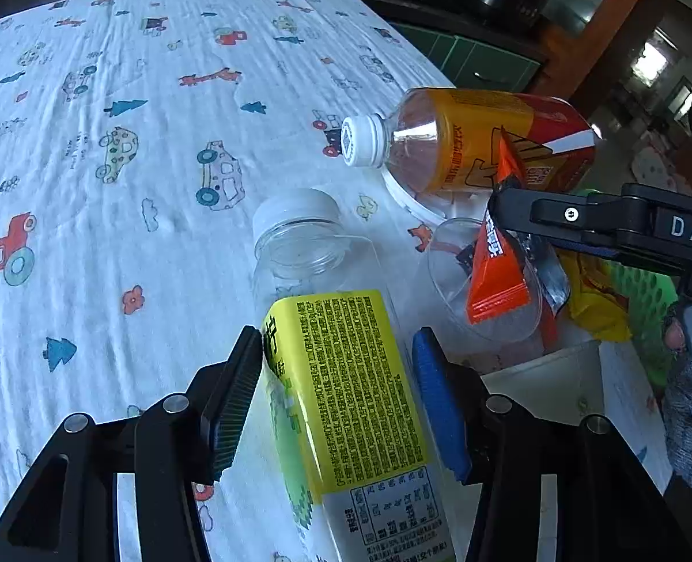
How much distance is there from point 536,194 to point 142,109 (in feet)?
0.807

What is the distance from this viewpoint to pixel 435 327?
0.612 feet

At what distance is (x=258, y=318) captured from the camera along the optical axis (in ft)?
0.509

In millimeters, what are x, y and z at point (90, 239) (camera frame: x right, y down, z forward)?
(-130, -18, 147)

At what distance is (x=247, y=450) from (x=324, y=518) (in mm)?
59

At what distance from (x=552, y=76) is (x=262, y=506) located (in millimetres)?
1241

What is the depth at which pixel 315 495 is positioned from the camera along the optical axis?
86mm

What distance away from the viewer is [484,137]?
0.582 feet

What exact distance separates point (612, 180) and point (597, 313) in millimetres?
3183

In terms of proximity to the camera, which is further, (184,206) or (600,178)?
(600,178)

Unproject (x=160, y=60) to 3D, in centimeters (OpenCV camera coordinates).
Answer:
(-15.8, -18.4, 22.8)

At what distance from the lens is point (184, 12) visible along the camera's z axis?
281 millimetres

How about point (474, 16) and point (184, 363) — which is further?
point (474, 16)

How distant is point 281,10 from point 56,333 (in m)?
0.422

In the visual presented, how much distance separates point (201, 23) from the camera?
275 millimetres

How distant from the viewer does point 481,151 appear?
18.1 centimetres

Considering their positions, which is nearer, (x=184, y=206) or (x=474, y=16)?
(x=184, y=206)

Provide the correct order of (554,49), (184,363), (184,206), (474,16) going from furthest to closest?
(554,49), (474,16), (184,206), (184,363)

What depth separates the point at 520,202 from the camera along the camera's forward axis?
138 mm

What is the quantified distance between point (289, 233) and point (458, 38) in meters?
0.815

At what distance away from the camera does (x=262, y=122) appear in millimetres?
223

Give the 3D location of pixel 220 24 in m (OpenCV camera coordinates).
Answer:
(-0.131, -0.264, 0.283)

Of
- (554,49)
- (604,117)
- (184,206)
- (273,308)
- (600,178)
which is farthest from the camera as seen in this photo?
(604,117)
